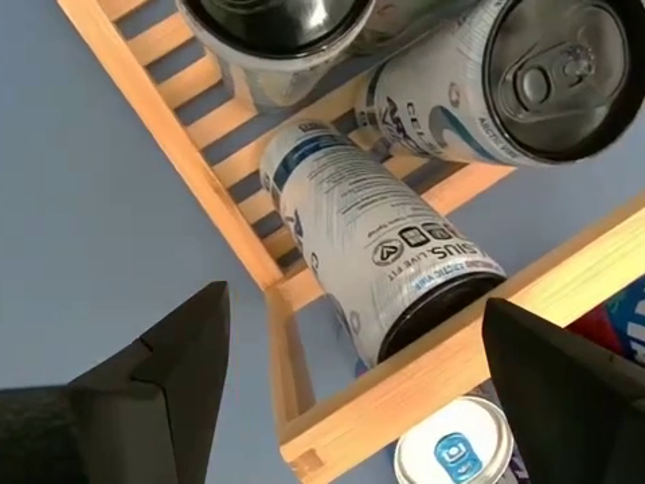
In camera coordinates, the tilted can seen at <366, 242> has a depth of 0.148 m.
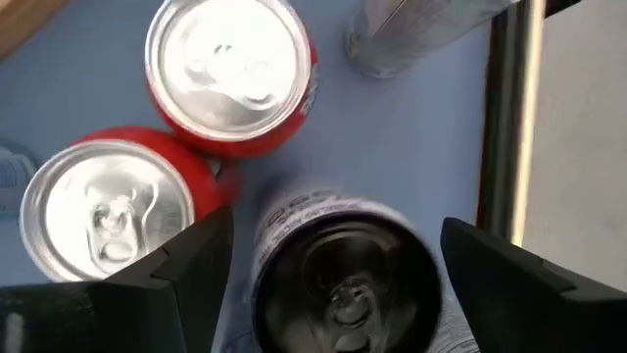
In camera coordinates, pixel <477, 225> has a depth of 0.259 m.
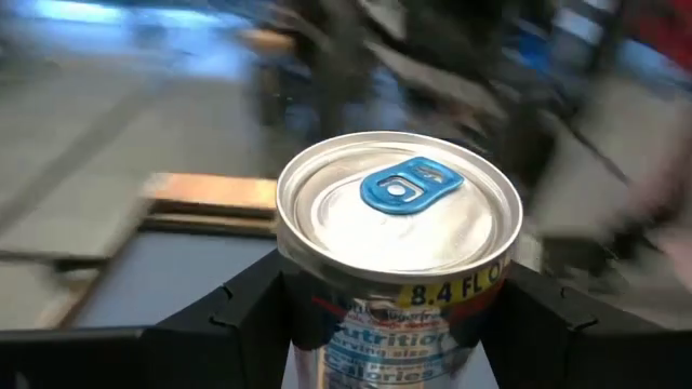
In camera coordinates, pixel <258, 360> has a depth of 0.066 m.
